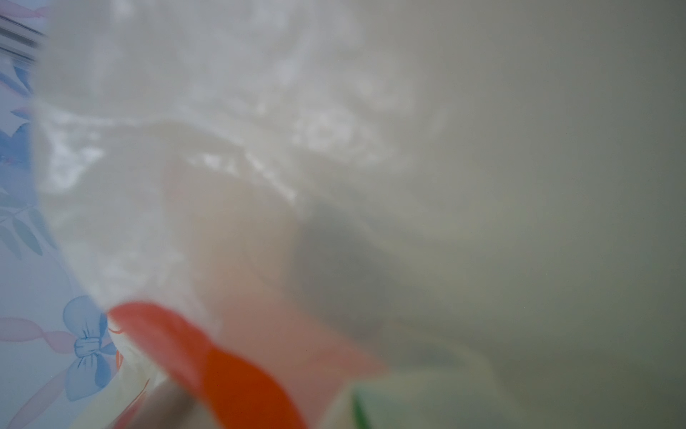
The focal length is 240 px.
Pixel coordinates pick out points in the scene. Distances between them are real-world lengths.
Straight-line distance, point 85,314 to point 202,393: 0.452 m.
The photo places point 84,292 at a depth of 0.369 m.
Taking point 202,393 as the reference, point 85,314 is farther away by 0.295 m.
